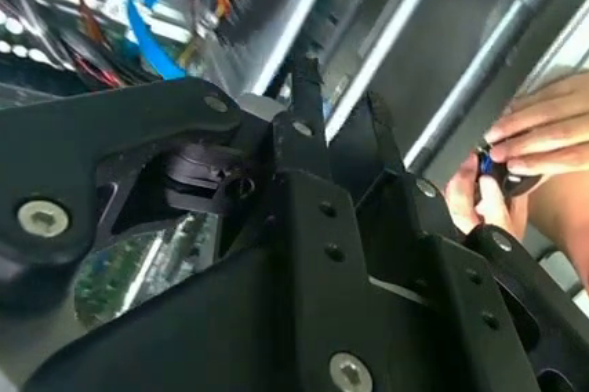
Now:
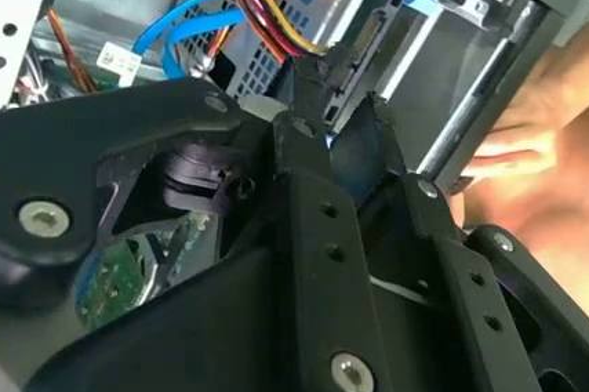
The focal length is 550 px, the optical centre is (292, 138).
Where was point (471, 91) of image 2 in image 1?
[477, 61]
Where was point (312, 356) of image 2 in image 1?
on the gripper
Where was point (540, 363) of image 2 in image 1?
on the gripper
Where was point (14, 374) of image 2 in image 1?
on the gripper
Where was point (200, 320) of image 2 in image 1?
on the gripper
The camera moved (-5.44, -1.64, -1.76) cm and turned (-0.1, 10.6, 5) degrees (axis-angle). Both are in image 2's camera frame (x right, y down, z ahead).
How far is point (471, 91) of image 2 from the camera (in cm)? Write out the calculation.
In image 1: (477, 61)
Lens distortion: small
Corrected for the turn = (477, 61) rotated by (0.1, -10.6, -5) degrees = (362, 52)
Disparity in x = 362 − 471 = -109 px
Pixels from centre = 362 − 292 = 70 px
Depth = (focal length × move right − pixels from centre × move ahead) / disparity = (550 × (-5.44) − 70 × (-1.76)) / (-109) = (-2992 − (-123.2)) / (-109) = -2868.8 / (-109) = 26.3 cm
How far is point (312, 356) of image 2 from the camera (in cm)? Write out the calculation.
In image 1: it moves with the camera, so can't triangulate
Estimated depth ≈ 6.2 cm
